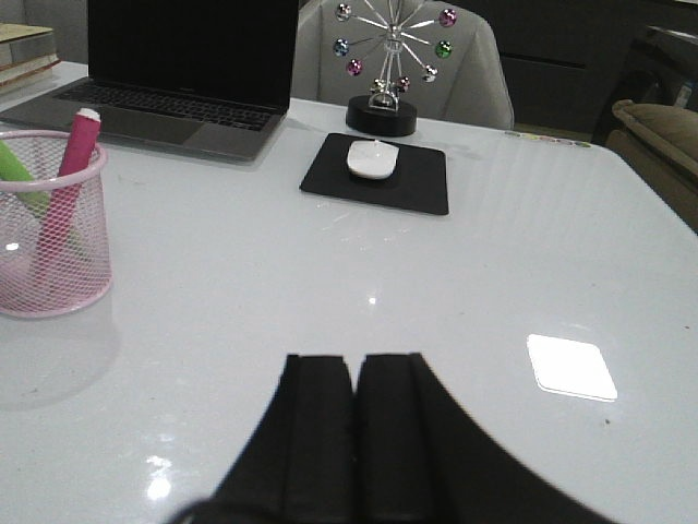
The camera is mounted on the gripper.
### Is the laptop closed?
No, it's open.

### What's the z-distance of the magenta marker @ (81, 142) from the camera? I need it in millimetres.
I'd say 351 mm.

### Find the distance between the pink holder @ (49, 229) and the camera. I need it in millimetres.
Roughly 330 mm.

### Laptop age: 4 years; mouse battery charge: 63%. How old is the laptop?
The laptop is 4 years old.

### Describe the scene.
A glossy white table holds an open laptop, a white mouse on a black pad, and a pink mesh cup with markers in it. A decoration with shiny colored balls on thin metal arms stands near the back, with a grey chair behind the table. Dark gripper fingers reach in from the bottom of the view.

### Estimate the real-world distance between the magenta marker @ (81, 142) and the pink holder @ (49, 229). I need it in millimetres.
Estimated: 62 mm.

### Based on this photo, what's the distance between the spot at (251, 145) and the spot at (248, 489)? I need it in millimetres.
About 598 mm.

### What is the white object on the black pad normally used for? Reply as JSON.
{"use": "moving the pointer and clicking on a computer"}

